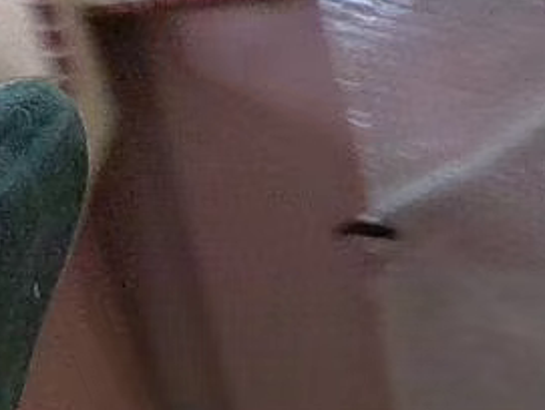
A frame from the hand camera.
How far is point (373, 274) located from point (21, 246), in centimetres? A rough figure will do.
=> About 73 cm.
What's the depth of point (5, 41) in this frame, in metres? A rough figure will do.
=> About 0.57 m.
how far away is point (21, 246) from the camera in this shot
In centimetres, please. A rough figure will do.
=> About 8 cm.
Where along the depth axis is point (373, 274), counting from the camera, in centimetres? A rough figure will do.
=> About 80 cm.
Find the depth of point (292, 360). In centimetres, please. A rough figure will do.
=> About 88 cm.
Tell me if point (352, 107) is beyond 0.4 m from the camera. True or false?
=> True.
